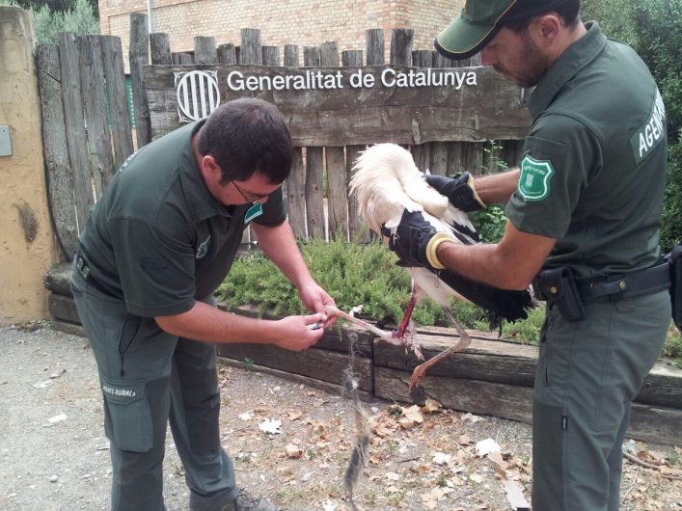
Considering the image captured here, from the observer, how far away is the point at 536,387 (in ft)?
7.32

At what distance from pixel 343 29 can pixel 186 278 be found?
15.2 metres

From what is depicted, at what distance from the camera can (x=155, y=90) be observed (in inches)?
212

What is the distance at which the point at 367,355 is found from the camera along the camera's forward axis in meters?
4.34

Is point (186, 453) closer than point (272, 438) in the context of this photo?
Yes

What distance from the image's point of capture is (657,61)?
5647 mm

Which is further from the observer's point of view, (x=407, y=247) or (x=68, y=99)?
(x=68, y=99)

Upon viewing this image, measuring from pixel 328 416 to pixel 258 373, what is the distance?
2.87 ft

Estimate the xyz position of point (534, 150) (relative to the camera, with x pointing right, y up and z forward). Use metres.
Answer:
(0.65, 0.35, 1.87)

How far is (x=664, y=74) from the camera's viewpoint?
18.5 feet

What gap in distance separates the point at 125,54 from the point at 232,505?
19326 mm

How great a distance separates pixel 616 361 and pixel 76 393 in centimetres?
426

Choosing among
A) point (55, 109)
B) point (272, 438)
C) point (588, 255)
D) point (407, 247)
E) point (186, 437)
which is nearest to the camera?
point (588, 255)

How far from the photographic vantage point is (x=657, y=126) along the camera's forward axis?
2.00m

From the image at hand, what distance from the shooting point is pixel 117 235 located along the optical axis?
2.19 meters

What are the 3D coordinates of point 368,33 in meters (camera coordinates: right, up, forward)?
(0.28, 2.30, 5.73)

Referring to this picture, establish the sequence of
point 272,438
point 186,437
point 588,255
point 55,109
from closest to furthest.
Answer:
point 588,255 < point 186,437 < point 272,438 < point 55,109

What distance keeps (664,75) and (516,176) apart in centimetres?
403

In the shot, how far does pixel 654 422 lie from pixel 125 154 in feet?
17.1

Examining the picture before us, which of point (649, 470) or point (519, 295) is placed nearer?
point (519, 295)

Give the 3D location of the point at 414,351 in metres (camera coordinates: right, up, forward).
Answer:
(0.54, -0.70, 4.06)

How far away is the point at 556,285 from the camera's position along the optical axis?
2.08 m

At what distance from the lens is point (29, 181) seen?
5518 mm
